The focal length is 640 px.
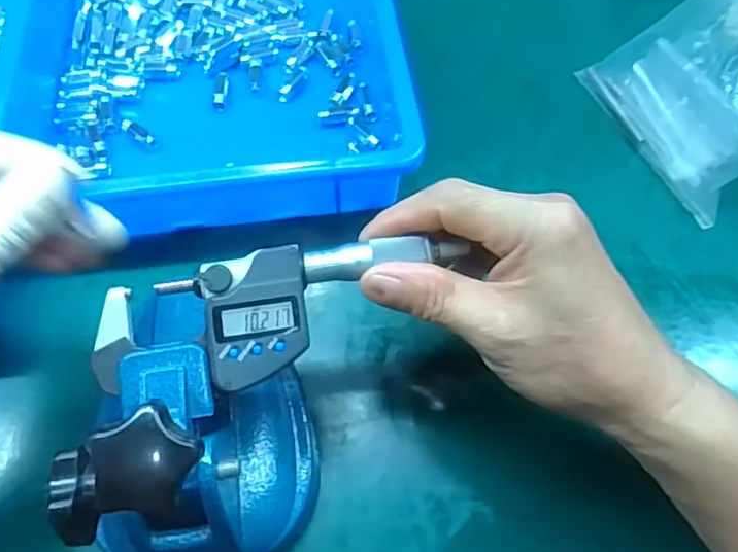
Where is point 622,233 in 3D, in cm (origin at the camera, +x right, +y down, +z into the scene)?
(15.3, -2.7, 39.0)

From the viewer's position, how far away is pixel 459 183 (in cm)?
26.8

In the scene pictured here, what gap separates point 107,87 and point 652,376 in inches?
14.94

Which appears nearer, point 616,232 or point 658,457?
point 658,457

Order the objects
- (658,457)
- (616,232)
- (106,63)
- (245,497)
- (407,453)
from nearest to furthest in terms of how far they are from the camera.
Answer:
(658,457) → (245,497) → (407,453) → (616,232) → (106,63)

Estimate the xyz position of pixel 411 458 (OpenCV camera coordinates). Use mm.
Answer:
(21, 92, 334)

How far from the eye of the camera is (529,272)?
10.10 inches

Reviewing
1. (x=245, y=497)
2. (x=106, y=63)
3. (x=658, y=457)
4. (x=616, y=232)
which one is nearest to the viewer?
(x=658, y=457)

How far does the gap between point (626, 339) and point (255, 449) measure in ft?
0.565

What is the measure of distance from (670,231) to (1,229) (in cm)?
35.8

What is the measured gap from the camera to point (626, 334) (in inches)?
10.03

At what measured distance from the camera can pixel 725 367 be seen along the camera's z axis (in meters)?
0.356

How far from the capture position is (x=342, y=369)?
35.4 cm

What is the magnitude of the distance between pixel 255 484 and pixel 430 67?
1.029 ft

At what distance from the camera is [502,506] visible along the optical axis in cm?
31.8

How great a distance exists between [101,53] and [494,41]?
292 millimetres

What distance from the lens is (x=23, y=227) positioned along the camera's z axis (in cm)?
24.5

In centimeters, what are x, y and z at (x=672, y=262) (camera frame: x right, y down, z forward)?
(17.8, -0.9, 38.2)

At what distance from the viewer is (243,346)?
0.264 metres

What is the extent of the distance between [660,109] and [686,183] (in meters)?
0.049

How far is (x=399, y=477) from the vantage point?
0.330 meters

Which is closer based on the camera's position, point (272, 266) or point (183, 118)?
point (272, 266)
